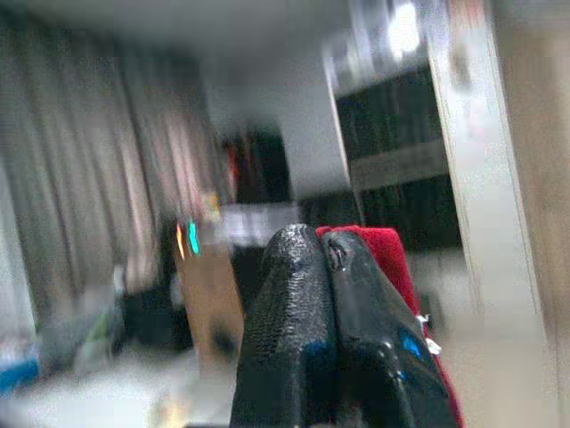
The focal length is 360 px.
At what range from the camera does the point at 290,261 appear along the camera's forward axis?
2.87 inches

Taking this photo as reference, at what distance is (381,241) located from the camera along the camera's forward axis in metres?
0.103

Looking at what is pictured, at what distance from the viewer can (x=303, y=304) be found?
6.3cm

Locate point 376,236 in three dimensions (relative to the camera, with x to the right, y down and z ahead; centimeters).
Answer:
(2.5, 0.6, 10.3)

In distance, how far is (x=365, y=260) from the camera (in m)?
0.078

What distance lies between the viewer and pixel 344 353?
0.061 m

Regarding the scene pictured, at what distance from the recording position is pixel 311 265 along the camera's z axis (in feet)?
0.240

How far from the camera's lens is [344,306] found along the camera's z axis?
0.218 feet

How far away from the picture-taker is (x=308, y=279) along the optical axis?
0.069 meters

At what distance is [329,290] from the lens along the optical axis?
7.2 centimetres

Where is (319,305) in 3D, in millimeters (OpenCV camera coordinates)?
(5, 16, 65)
